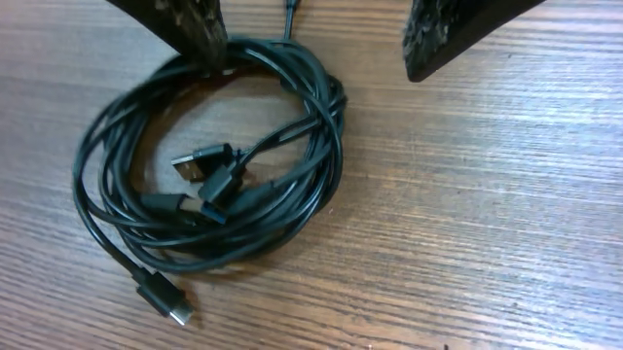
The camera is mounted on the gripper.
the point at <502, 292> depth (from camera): 4.4 in.
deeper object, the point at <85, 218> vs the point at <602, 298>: The point at <85, 218>.
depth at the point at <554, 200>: 4.7 in.
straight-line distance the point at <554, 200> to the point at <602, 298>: 1.4 in.
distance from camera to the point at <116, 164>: 5.9 in.
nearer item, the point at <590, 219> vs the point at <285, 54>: The point at <590, 219>.
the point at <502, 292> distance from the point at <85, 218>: 6.7 in.
